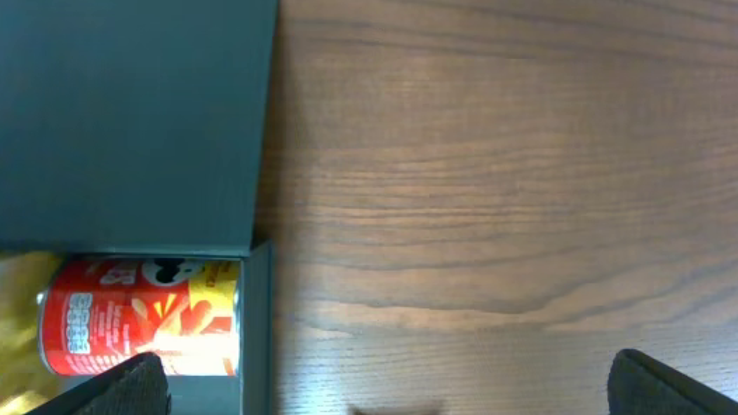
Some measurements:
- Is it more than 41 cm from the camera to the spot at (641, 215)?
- no
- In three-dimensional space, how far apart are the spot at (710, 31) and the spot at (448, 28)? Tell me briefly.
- Somewhere around 19.0 cm.
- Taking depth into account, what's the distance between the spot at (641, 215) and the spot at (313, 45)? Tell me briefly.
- Somewhere around 25.9 cm.
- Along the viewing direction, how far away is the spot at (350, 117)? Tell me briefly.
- Roughly 30.5 cm from the viewpoint.
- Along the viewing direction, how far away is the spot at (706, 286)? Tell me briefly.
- It's roughly 32.9 cm from the lens.
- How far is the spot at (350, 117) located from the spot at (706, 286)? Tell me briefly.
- Best guess: 29.0 cm.
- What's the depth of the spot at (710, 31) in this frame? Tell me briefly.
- Approximately 31.8 cm.
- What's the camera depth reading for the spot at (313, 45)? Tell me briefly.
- 30.1 cm or so.
